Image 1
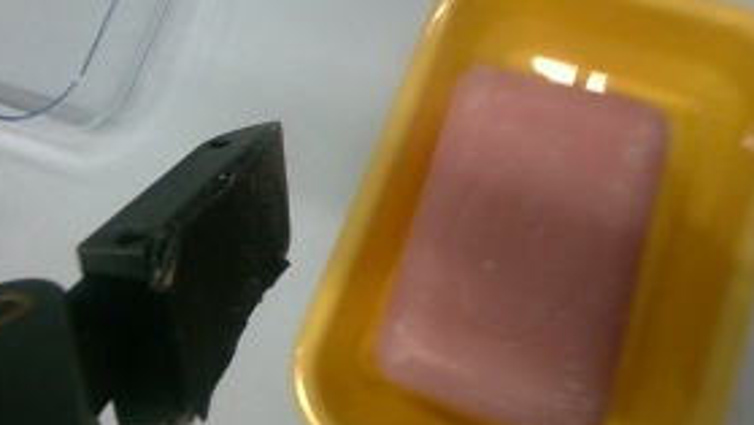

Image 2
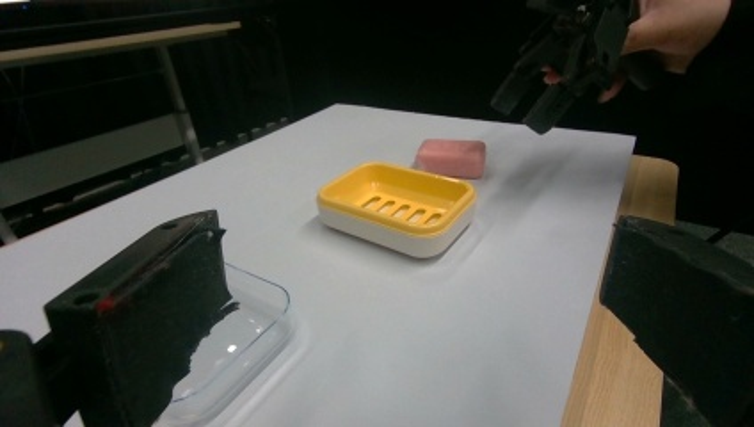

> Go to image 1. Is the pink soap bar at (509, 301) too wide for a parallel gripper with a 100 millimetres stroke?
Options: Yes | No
No
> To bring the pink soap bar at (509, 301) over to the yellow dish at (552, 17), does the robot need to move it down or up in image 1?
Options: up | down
up
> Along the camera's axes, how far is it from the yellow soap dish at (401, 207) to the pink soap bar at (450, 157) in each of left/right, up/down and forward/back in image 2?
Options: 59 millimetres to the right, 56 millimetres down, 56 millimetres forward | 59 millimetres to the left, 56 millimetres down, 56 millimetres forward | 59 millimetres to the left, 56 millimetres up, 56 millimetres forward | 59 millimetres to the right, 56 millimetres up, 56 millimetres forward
59 millimetres to the right, 56 millimetres up, 56 millimetres forward
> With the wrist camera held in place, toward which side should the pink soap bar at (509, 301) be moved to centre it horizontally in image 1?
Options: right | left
left
